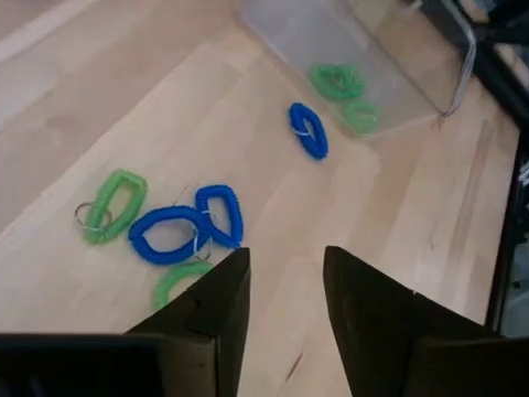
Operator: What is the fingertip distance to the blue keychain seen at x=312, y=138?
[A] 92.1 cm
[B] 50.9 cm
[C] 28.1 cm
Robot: [C] 28.1 cm
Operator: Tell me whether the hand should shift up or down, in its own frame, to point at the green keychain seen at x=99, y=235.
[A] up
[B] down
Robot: [B] down
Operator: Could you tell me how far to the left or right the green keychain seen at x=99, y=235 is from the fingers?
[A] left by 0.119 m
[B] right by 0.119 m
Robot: [A] left by 0.119 m
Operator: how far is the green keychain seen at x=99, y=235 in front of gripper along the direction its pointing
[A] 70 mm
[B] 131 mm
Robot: [B] 131 mm
